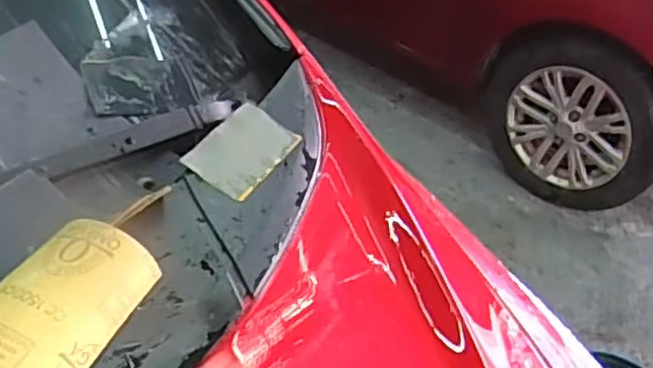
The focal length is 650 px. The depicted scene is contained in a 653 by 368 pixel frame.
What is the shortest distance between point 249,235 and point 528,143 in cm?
188.3

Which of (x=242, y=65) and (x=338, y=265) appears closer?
(x=338, y=265)

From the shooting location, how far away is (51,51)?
0.690 m

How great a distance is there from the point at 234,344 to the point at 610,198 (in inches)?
76.55

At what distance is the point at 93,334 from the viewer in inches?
19.21

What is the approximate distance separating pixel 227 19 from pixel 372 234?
368mm

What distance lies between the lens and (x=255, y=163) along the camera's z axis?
0.665m

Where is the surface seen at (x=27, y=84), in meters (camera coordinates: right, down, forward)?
(-0.296, -0.100, 0.663)

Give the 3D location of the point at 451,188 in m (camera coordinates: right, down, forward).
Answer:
(0.415, 0.015, 2.152)

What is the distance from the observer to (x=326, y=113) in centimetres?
74.6

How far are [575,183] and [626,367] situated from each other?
97.9cm

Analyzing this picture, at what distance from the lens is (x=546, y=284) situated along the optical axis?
2013mm

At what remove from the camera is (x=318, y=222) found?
0.638 meters

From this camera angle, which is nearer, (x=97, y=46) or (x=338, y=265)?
(x=338, y=265)

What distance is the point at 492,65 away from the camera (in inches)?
90.50

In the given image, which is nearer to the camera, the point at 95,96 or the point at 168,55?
the point at 95,96

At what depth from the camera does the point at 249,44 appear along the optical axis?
2.693 ft

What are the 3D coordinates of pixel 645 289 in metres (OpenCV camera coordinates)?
(0.987, 0.325, 1.994)

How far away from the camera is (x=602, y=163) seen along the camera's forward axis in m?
2.107

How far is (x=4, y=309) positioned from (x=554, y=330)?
55.4 cm

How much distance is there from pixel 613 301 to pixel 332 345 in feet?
5.360

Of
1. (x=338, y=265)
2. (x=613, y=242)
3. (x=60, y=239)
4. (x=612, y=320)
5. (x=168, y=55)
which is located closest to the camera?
(x=60, y=239)

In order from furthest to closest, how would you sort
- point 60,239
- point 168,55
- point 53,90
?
1. point 168,55
2. point 53,90
3. point 60,239
